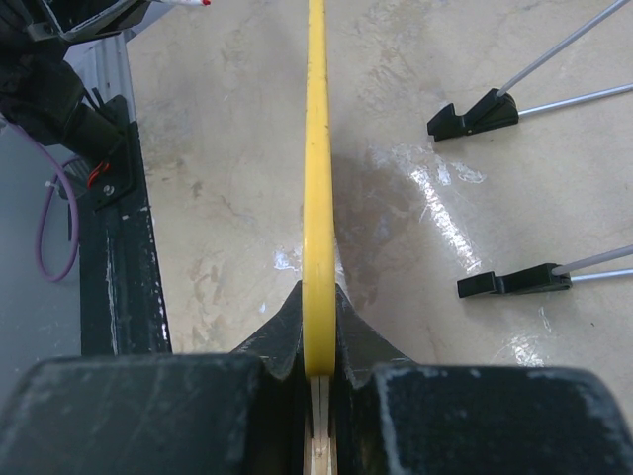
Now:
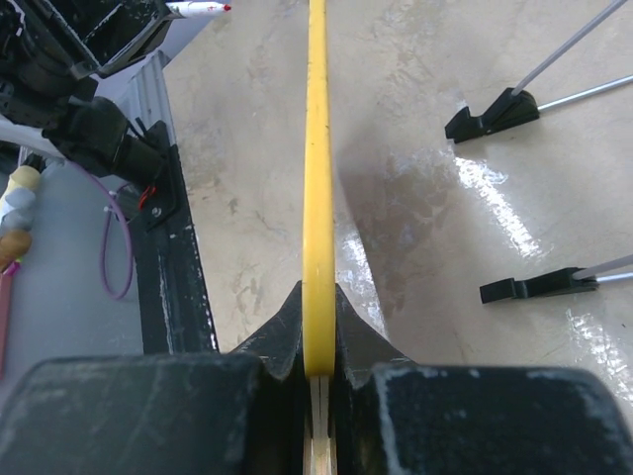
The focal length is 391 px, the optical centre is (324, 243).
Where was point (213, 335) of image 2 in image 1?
[164, 325]
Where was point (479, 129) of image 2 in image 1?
[461, 128]
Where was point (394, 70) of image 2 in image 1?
[376, 66]
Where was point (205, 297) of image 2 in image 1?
[158, 284]
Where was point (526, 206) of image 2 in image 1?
[503, 206]
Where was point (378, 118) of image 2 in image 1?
[358, 111]
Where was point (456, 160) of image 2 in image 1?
[435, 158]
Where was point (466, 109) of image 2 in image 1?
[450, 106]
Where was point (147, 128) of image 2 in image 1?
[105, 101]
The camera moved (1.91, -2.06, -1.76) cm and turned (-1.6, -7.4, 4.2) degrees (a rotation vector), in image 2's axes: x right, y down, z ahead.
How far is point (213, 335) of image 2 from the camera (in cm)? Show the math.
Match in image 1: (164, 325)
Lens distortion: small
With the camera's turn undone = (164, 325) rotated by (1.6, 7.4, -4.2) degrees = (227, 320)
Shift in y = 320 - 335 = -15 px
Pixels from centre = 320 - 243 = 77 px
Depth = (focal length · move down - pixels from centre · move ahead) / shift = (391 · (-2.06) - 77 · (-1.76)) / (-15) = (-805.46 - (-135.52)) / (-15) = -669.94 / (-15) = 44.7 cm
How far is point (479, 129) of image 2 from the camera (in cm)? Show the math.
Match in image 1: (461, 128)
Lens distortion: small
With the camera's turn undone = (461, 128) rotated by (1.6, 7.4, -4.2) degrees = (512, 97)
Shift in x = 512 - 479 = 33 px
Pixels from centre = 512 - 324 = 188 px
Depth = (focal length · move right - pixels from centre · move ahead) / shift = (391 · 1.91 - 188 · (-1.76)) / 33 = (746.81 - (-330.88)) / 33 = 1077.69 / 33 = 32.7 cm
